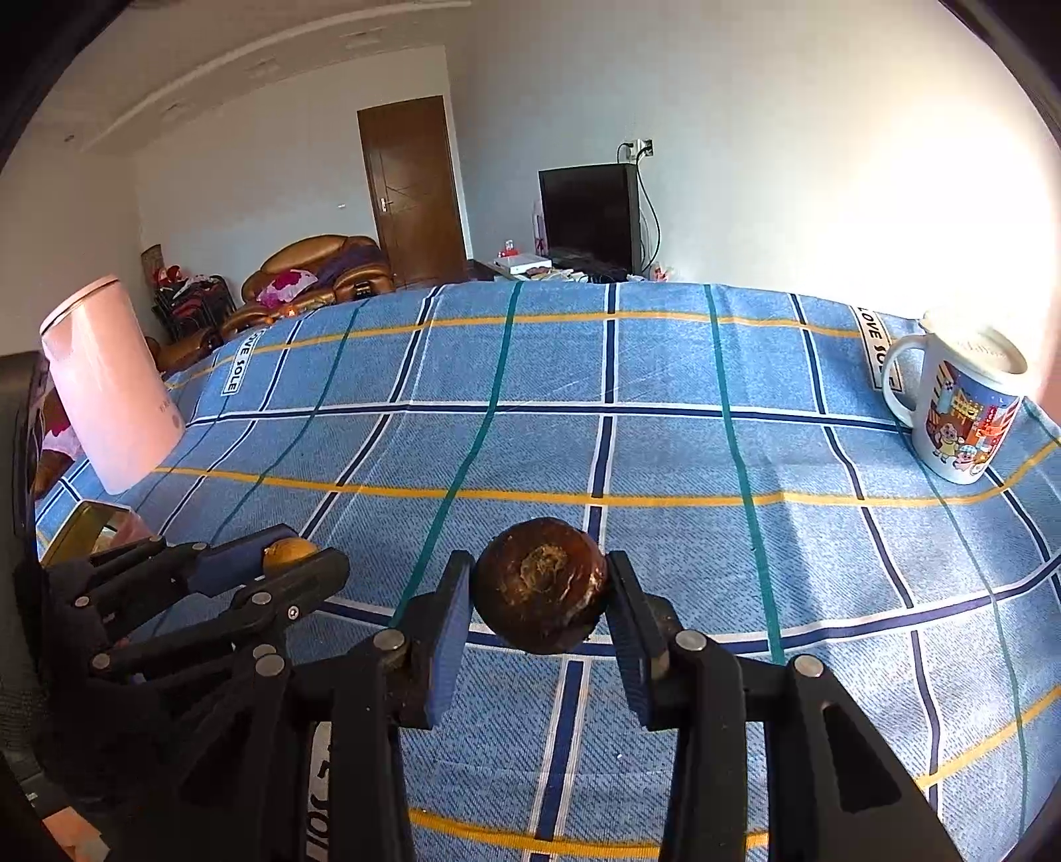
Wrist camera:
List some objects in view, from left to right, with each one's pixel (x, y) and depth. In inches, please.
1. pink pillow: [286, 286], 106.1 in
2. brown leather sofa: [374, 276], 111.1 in
3. brown wooden door: [408, 160], 124.8 in
4. white box: [518, 264], 77.1 in
5. black television: [591, 217], 57.9 in

